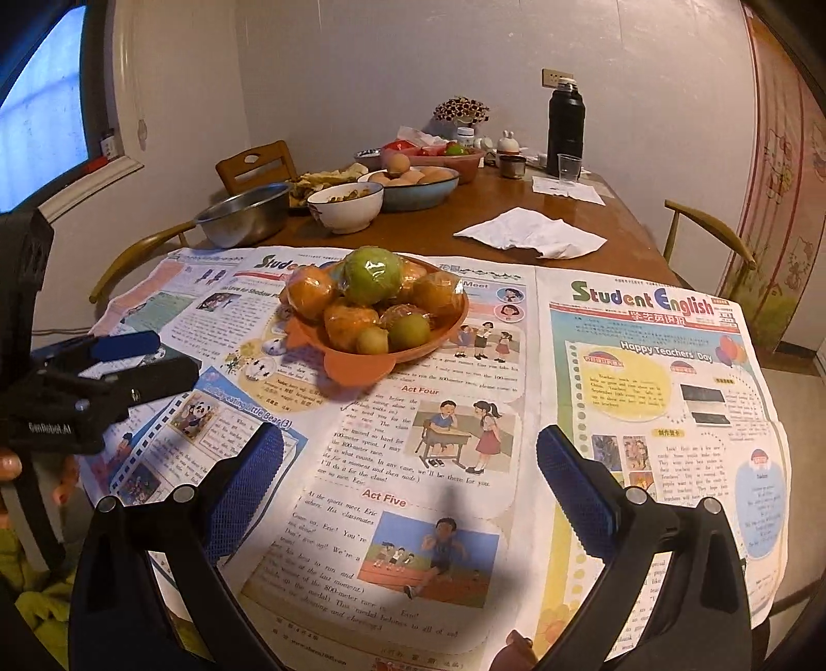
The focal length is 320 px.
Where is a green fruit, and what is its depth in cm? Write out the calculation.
Pixel: (371, 269)
Endpoints: (372, 246), (372, 304)
Apparent span = 304 - 246 = 58 px
True span: about 4.3 cm
Depth = focal length * true span / apparent span = 320 * 4.3 / 58 = 23.7 cm
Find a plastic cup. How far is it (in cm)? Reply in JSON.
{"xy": [569, 164], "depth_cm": 61.9}
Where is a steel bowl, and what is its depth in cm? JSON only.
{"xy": [253, 215], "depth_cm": 41.4}
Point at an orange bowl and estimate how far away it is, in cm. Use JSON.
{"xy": [348, 369], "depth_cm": 19.4}
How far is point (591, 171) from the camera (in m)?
0.951
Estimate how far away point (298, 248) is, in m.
0.394
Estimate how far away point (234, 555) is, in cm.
12.3
